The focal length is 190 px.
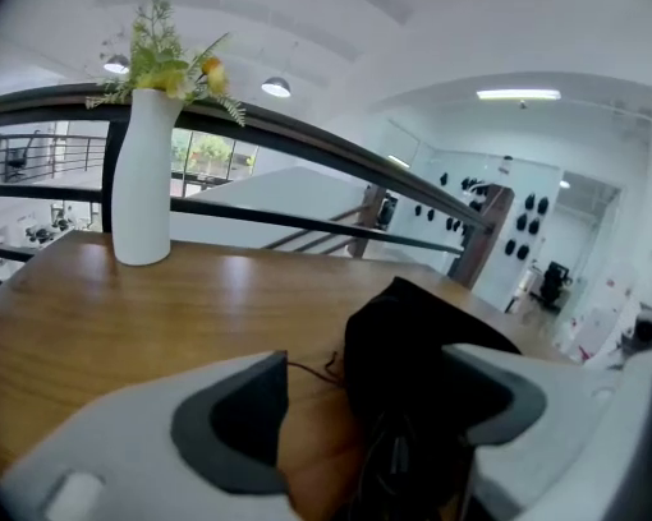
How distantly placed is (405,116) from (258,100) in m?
3.517

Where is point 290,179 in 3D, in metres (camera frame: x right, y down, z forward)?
(-0.359, -0.790, 1.813)

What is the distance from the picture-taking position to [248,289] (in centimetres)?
27.7

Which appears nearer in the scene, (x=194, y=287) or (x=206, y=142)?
(x=194, y=287)

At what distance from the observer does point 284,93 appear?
2528 millimetres

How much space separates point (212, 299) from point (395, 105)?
277.1cm

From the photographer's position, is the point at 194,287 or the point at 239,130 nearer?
the point at 194,287

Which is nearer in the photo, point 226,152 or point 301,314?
point 301,314

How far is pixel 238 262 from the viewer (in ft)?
1.108

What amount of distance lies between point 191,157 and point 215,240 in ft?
14.439

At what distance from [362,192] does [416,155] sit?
1.978 metres

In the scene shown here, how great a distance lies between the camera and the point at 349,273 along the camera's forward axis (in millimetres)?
414

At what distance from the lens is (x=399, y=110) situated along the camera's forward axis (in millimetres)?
2512

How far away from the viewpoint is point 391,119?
260.0 centimetres

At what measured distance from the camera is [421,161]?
10.483 ft

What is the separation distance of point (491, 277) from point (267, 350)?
133.31 inches

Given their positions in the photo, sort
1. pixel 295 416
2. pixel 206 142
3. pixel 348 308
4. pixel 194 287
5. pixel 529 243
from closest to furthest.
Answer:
pixel 295 416
pixel 194 287
pixel 348 308
pixel 529 243
pixel 206 142

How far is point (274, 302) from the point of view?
266 mm

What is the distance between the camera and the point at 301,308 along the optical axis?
10.52 inches

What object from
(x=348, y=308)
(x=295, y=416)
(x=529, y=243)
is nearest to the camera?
(x=295, y=416)

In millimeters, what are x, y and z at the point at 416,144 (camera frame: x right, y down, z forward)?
(1622, -2189, 3002)

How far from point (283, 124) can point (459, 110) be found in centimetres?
394.5

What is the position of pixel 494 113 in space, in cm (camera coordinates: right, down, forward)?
(257.7, -240.2, 186.7)
